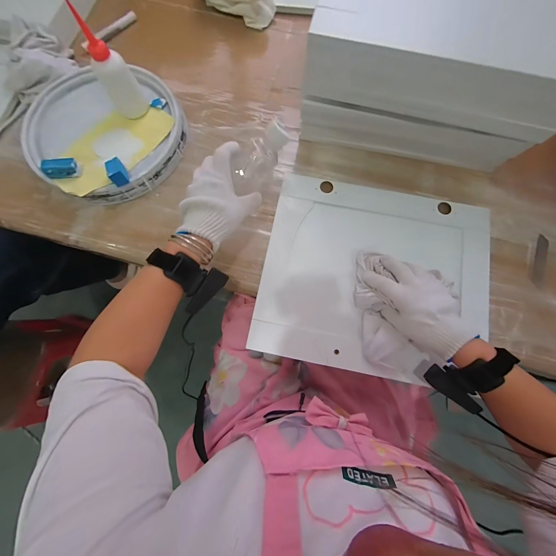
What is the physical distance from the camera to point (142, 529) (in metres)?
0.161

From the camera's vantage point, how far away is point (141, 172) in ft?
1.503

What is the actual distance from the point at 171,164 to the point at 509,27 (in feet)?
1.986

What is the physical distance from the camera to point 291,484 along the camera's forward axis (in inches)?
8.60

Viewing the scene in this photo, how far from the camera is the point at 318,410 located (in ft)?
1.100

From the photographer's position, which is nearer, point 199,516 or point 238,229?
point 199,516

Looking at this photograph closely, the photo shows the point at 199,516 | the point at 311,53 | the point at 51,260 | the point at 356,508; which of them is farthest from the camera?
the point at 51,260

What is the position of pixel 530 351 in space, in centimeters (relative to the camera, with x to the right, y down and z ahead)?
(42.5, 12.4, 41.7)

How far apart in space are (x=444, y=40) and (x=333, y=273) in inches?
18.43

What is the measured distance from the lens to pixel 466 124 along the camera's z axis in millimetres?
404

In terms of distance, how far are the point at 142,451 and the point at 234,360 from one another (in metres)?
0.259

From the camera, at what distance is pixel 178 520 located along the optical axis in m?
0.175

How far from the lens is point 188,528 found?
17.3cm

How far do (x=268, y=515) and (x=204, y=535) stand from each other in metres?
0.049

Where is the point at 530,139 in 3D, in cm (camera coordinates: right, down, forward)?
(40.1, -22.0, 39.4)

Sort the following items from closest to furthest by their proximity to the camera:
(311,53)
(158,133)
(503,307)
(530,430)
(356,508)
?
(356,508) < (530,430) < (311,53) < (503,307) < (158,133)

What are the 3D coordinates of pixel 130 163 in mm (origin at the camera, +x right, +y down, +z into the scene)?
(-281, -218, 472)

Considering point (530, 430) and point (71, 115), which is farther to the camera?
point (71, 115)

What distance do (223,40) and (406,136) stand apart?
483 millimetres

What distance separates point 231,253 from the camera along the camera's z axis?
0.453 m

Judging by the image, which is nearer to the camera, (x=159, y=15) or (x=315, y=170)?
(x=315, y=170)

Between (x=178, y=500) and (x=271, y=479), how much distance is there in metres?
0.077

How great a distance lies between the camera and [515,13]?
15.29 inches
